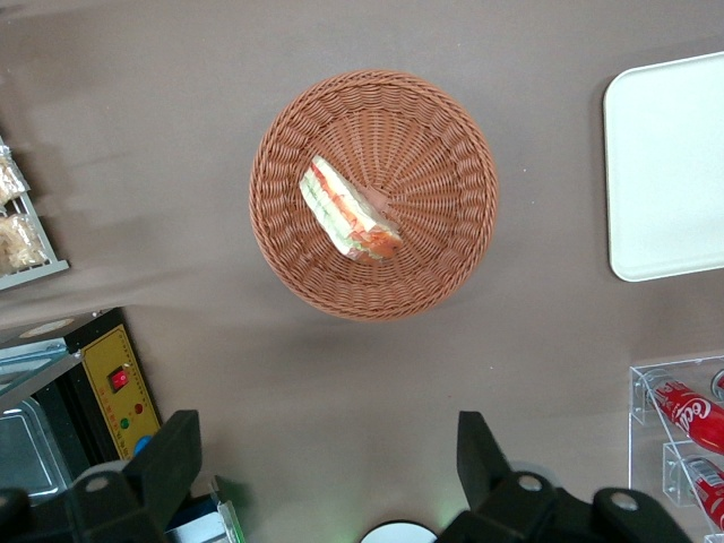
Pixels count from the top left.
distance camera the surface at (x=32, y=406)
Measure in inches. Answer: 20.2 inches
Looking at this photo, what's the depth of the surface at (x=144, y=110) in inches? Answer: 21.7 inches
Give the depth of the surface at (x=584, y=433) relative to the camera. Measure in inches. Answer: 25.6 inches
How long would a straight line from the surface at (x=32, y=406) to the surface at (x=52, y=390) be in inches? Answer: 1.6 inches
